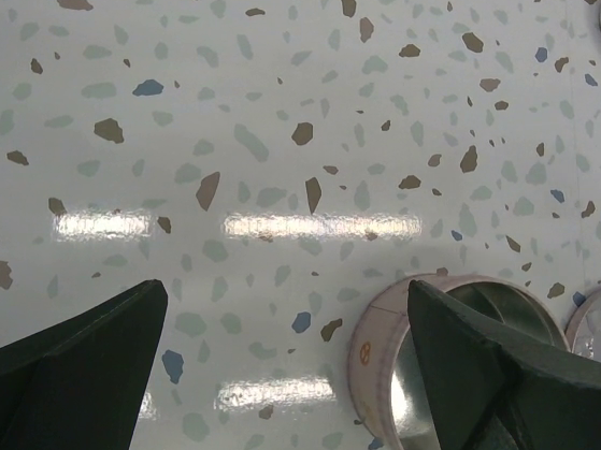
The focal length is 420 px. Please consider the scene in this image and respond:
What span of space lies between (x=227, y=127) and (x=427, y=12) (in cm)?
19.4

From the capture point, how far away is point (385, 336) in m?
0.255

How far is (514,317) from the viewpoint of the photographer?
0.956ft

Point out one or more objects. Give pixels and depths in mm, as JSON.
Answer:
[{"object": "tin", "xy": [383, 349], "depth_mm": 252}]

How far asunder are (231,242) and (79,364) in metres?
0.195

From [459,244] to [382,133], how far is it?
107 millimetres

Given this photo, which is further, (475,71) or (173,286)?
(475,71)

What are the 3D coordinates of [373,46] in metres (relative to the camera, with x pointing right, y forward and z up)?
(0.057, 0.324, 0.140)

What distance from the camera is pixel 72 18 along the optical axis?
273mm

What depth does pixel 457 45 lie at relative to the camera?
34.3cm

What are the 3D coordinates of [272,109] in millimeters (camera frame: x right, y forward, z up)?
(-20, 301, 84)

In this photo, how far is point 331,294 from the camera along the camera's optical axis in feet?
0.985

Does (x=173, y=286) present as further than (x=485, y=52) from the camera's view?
No

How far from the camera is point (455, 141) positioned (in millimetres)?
335

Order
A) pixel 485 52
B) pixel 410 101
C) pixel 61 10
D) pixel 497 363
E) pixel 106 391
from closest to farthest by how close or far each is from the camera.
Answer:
pixel 497 363, pixel 106 391, pixel 61 10, pixel 410 101, pixel 485 52

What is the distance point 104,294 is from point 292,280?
12.2cm

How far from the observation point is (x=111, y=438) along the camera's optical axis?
108mm

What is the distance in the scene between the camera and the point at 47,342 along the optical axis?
9.0cm
